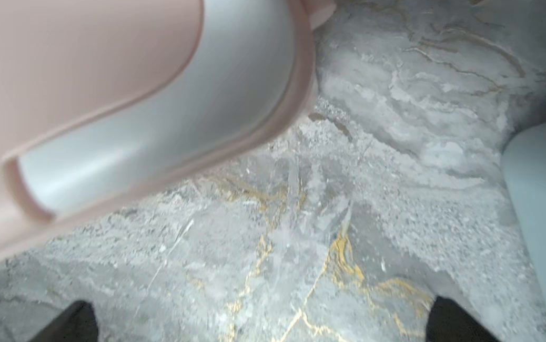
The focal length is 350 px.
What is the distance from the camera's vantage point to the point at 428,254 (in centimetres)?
22.7

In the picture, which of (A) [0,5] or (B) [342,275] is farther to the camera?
(B) [342,275]

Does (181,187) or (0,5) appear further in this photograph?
(181,187)

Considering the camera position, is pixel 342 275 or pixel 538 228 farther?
pixel 342 275

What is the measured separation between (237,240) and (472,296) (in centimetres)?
14.7

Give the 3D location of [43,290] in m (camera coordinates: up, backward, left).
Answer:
(-0.081, -0.275, 0.172)

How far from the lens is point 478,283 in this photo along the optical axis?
0.224 m

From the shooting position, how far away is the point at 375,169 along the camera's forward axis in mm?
226

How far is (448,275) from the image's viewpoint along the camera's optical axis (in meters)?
0.226

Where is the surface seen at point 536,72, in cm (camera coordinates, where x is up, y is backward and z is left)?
(5.4, -20.5, -15.4)

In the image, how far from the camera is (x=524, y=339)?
22.4 centimetres

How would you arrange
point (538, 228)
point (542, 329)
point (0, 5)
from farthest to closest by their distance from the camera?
point (542, 329) > point (538, 228) > point (0, 5)

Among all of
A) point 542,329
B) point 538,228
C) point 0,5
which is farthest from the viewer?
point 542,329

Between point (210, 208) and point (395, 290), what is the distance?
12.8 cm

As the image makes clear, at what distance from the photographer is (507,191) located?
0.214 m

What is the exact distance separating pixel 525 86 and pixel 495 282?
0.358ft

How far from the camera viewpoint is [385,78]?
0.218m

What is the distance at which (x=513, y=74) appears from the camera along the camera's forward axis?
0.207 metres

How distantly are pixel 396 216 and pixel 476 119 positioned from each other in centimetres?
7.3

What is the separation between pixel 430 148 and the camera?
0.219 metres

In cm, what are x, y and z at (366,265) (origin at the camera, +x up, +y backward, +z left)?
(-5.4, -23.4, -5.9)

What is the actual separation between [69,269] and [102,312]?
0.038 metres

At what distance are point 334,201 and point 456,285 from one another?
8.5 cm
